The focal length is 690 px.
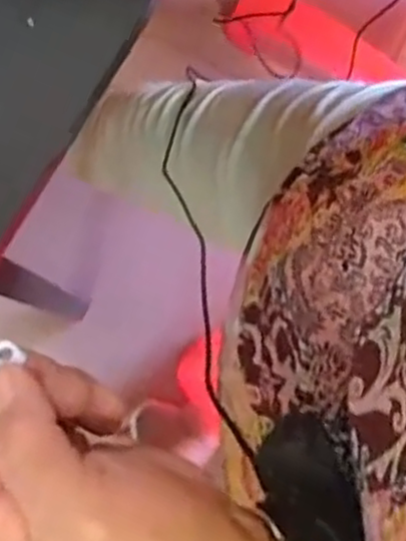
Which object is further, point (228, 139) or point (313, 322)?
point (228, 139)

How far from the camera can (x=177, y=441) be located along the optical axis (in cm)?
96.7

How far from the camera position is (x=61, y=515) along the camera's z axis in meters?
0.214

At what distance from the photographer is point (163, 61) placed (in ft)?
3.347

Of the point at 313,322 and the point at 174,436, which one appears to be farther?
the point at 174,436

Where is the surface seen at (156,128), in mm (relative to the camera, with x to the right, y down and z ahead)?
(-47, -144, 683)

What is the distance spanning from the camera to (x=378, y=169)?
0.354 meters

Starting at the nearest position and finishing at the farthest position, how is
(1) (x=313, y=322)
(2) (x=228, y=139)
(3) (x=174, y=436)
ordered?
(1) (x=313, y=322) < (2) (x=228, y=139) < (3) (x=174, y=436)

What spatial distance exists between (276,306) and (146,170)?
1.186 feet

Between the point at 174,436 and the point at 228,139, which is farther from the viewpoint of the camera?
the point at 174,436

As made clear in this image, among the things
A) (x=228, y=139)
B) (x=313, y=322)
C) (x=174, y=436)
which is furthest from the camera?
(x=174, y=436)

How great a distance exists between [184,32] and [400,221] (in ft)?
2.771

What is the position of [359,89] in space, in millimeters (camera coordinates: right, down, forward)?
(131, -152, 569)

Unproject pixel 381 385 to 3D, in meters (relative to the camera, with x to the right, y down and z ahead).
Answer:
(0.067, 0.041, 0.281)

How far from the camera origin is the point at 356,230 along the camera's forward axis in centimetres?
30.6

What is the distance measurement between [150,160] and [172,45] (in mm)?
403

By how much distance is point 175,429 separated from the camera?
97.6 cm

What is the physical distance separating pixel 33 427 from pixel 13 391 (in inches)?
0.69

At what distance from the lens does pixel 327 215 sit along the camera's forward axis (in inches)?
14.28

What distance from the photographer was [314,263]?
35.0cm

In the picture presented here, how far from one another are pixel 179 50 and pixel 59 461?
0.901m

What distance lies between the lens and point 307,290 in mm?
347
